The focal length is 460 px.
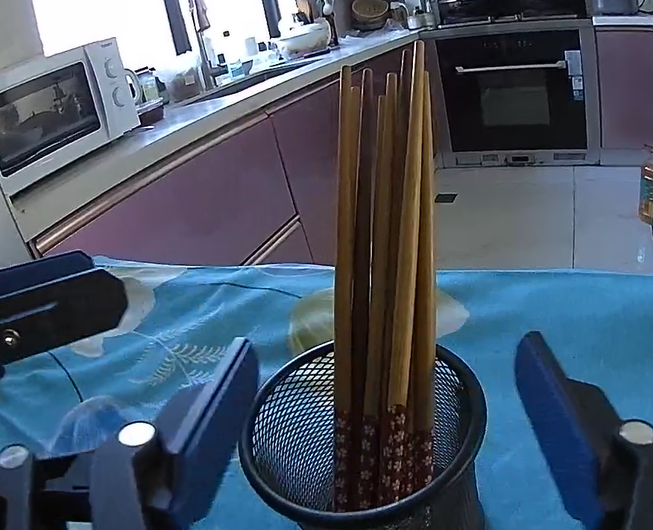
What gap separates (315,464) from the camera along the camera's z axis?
0.623 ft

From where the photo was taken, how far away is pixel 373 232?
17.9 centimetres

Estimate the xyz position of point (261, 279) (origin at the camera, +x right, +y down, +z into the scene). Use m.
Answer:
(-0.060, 0.013, 0.418)

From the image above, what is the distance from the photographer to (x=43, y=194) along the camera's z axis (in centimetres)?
73.5

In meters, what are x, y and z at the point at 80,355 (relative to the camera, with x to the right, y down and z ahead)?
(-0.246, 0.092, 0.404)

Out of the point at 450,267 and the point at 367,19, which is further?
the point at 367,19

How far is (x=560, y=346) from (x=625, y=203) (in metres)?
1.869

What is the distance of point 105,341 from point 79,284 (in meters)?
0.339

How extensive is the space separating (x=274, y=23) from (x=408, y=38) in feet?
2.462

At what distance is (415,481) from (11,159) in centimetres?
96.7

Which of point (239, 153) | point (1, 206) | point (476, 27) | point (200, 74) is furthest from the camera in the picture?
point (476, 27)

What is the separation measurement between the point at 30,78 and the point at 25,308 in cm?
93.9

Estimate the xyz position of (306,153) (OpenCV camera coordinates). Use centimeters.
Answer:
(-6.5, -33.3, 134.9)

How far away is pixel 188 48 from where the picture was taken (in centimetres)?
173.2

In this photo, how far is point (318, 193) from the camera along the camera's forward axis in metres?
1.422

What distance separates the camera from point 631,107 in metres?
1.797

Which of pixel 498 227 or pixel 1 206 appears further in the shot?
pixel 498 227

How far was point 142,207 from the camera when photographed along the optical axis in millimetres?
851

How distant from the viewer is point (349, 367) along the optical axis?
0.179 meters

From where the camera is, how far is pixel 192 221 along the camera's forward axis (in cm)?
97.4

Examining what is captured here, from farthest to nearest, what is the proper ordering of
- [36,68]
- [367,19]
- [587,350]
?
[367,19] → [36,68] → [587,350]

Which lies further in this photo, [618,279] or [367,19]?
[367,19]

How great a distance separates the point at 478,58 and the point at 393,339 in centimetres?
229.7
